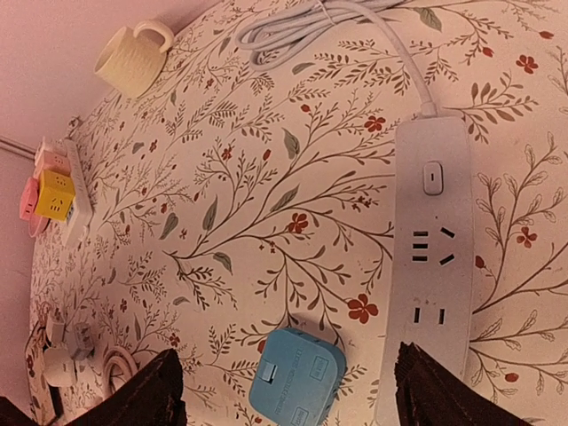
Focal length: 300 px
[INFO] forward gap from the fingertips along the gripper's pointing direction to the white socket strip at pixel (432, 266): 5.0 centimeters
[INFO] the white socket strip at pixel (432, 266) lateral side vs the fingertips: right
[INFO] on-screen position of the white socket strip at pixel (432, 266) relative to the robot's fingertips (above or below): above
